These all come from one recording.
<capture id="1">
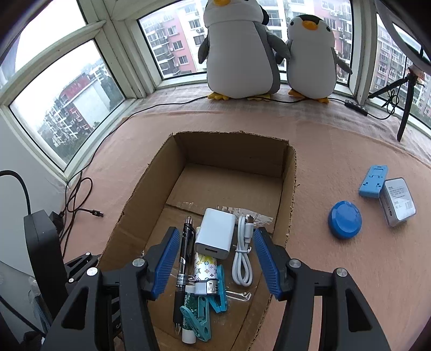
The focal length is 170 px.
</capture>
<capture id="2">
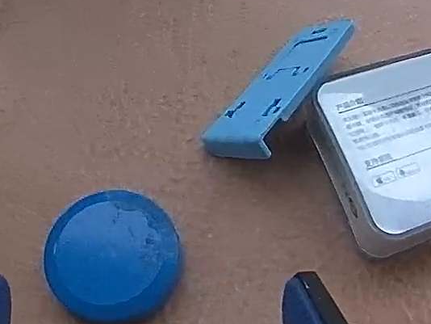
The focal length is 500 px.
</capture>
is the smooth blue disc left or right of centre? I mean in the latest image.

Left

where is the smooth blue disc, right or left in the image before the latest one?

Right

